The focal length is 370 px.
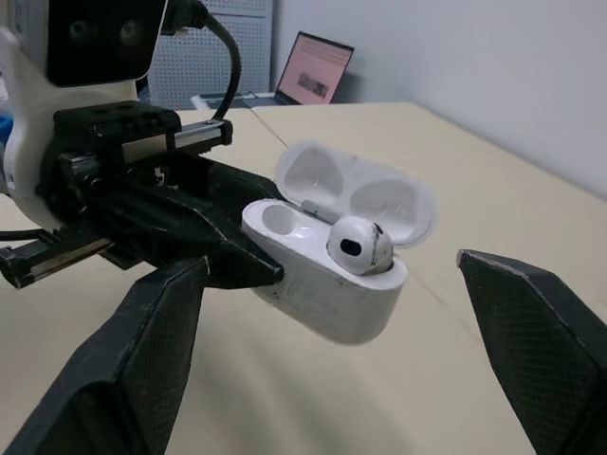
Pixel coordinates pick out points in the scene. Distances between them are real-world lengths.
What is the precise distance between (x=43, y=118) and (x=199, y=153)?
5.7cm

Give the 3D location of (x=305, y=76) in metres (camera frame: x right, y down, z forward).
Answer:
(0.001, -0.469, 1.135)

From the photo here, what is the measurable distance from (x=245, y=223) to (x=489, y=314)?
0.07 m

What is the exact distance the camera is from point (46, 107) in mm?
129

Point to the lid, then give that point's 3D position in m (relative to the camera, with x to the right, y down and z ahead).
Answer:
(356, 194), at (0.015, -0.010, 0.110)

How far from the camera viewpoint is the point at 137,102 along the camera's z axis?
14.8 centimetres

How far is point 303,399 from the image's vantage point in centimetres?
23.0

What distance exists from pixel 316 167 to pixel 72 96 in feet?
0.31

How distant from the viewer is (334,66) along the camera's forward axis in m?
1.03

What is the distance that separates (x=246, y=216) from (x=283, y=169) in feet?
0.07

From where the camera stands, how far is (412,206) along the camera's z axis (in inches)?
3.96

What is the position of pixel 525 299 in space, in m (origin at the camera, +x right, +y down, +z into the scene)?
(0.044, 0.014, 0.073)

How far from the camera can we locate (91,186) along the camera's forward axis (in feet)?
0.40

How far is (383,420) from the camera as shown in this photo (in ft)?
0.73

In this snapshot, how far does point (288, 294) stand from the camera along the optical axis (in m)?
0.10

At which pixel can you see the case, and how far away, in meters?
(323, 284), 0.096 meters

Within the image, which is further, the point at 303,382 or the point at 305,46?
the point at 305,46

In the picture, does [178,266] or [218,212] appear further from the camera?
[218,212]

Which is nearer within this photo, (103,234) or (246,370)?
(103,234)
